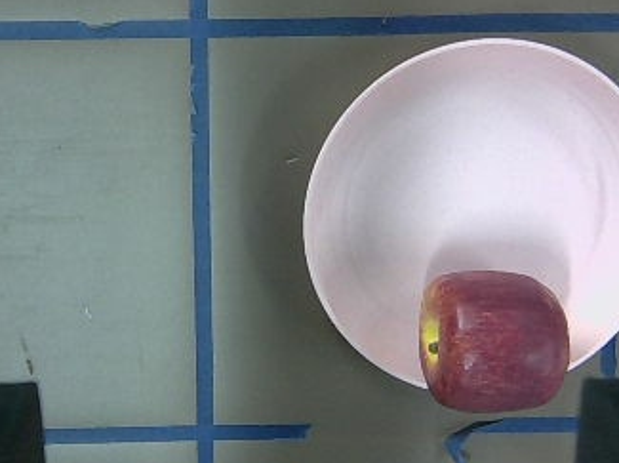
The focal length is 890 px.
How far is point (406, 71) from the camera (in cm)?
45.7
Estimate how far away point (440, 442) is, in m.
0.528
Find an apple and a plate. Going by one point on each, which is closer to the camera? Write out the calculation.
Apple: pixel (492, 324), depth ≈ 43.7 cm
Plate: pixel (492, 153), depth ≈ 48.7 cm
Comparison: 43.7 < 48.7
Closer: apple
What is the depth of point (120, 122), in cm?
48.4
